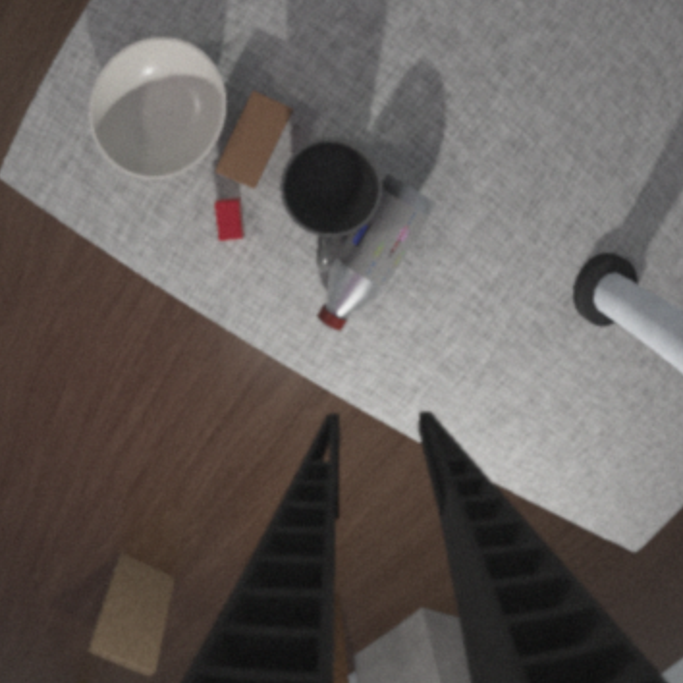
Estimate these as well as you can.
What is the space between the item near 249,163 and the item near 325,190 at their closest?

2 cm

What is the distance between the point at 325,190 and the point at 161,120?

18 cm

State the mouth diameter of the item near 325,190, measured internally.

8 cm

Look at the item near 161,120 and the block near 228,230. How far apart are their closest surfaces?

4 cm

